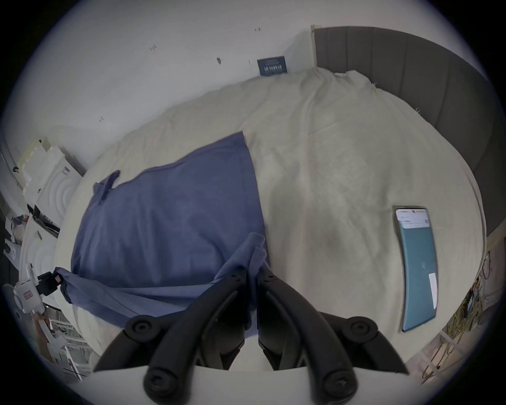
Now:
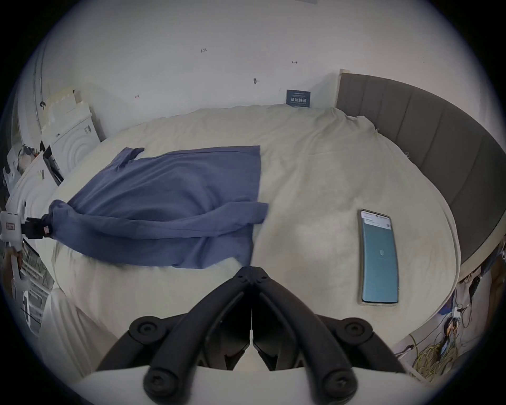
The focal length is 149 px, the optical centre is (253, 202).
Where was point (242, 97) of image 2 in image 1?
[209, 82]
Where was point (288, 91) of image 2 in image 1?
[258, 61]
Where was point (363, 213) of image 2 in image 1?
[399, 212]
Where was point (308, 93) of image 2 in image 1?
[282, 58]
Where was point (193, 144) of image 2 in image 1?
[161, 159]
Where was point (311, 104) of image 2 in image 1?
[288, 69]
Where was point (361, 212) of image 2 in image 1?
[397, 212]
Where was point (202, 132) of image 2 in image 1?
[170, 137]
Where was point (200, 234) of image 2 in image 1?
hidden
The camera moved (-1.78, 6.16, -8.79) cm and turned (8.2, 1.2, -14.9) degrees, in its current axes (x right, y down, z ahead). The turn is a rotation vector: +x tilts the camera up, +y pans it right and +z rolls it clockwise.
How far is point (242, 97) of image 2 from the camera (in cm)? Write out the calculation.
Same point in image 1: (209, 82)
Lens distortion: too large to triangulate
Depth ≈ 89.1 cm
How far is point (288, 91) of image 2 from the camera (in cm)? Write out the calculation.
Same point in image 1: (258, 61)
Lens distortion: too large to triangulate
Depth ≈ 85.1 cm
